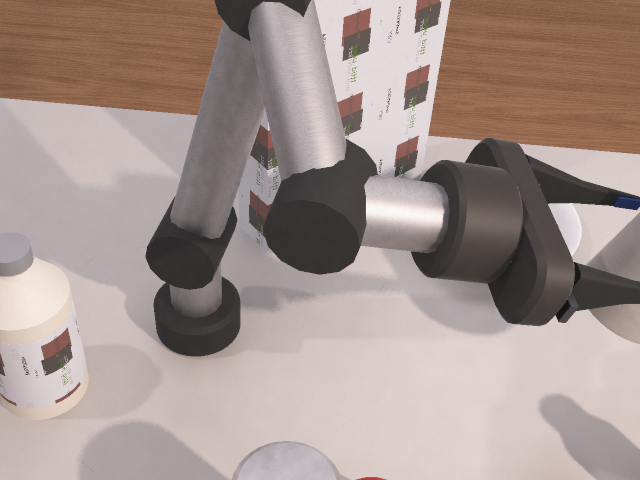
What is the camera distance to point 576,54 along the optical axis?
2.747m

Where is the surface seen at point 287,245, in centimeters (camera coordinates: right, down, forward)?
(-1.8, 0.3, 48.7)

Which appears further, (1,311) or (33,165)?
(33,165)

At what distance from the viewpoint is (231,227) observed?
683 mm

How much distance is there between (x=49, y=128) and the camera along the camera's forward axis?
94.1cm

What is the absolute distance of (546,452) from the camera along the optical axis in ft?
2.212

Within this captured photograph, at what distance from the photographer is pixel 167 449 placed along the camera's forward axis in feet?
2.164

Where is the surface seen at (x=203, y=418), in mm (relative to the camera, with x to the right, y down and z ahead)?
(-91, 139, 681)

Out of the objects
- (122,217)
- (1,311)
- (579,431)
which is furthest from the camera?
(122,217)

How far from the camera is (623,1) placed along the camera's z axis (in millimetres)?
3019

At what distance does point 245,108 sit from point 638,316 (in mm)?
293

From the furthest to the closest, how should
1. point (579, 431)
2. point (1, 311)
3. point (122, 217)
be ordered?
1. point (122, 217)
2. point (579, 431)
3. point (1, 311)

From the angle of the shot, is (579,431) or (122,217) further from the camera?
(122,217)

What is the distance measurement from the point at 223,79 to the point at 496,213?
18.9cm

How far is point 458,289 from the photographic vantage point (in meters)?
0.796

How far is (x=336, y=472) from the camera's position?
20.29 inches

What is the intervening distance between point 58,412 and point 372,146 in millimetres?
367

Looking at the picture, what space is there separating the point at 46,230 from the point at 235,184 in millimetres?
288

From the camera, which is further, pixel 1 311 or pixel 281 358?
pixel 281 358

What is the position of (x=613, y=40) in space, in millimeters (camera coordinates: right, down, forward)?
(945, -642, 2821)

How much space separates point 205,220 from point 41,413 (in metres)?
0.198

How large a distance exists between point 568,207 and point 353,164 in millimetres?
430

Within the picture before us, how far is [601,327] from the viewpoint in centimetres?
77.1
